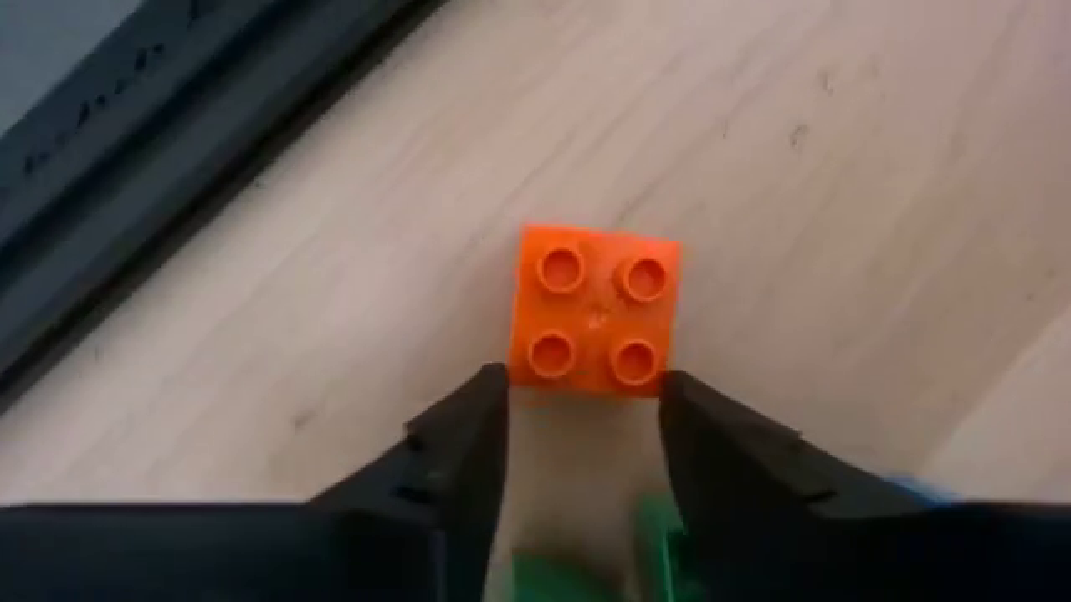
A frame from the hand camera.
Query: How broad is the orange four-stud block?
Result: 1.2 inches wide.
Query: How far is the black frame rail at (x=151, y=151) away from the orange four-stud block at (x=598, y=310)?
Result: 3.7 inches
